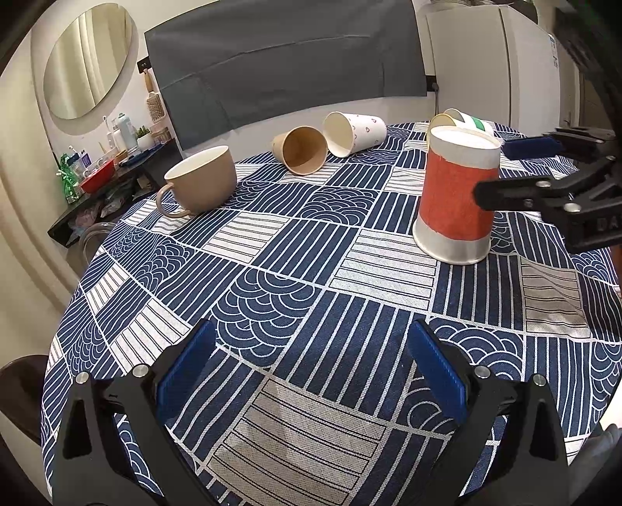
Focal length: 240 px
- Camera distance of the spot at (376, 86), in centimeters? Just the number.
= 83.6
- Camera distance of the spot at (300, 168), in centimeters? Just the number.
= 33.3
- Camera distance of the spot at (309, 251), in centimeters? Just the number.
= 20.4
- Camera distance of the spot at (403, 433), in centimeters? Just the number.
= 8.8
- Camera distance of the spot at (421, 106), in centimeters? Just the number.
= 92.1
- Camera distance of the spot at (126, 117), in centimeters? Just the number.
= 65.0
